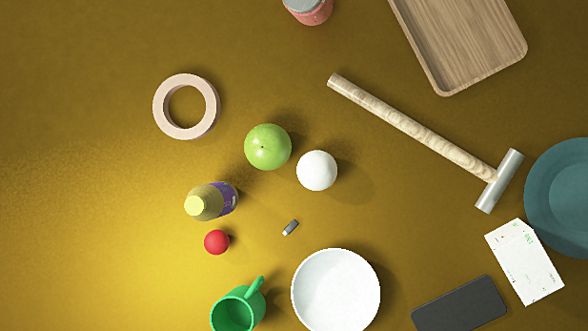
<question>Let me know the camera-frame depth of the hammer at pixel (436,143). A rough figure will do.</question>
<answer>Estimated at 1.09 metres.</answer>
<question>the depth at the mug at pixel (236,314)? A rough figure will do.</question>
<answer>The camera is 1.18 metres from the mug at pixel (236,314).</answer>
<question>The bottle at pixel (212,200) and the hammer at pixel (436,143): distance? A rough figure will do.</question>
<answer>Approximately 0.37 metres.</answer>
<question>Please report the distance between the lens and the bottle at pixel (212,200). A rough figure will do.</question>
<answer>Close to 1.07 metres.</answer>
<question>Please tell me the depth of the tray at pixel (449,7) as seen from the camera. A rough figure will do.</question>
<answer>Roughly 1.10 metres.</answer>
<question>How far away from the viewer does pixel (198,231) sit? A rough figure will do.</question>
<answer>It's 1.20 metres away.</answer>
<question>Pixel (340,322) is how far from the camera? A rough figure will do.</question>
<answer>Close to 1.14 metres.</answer>
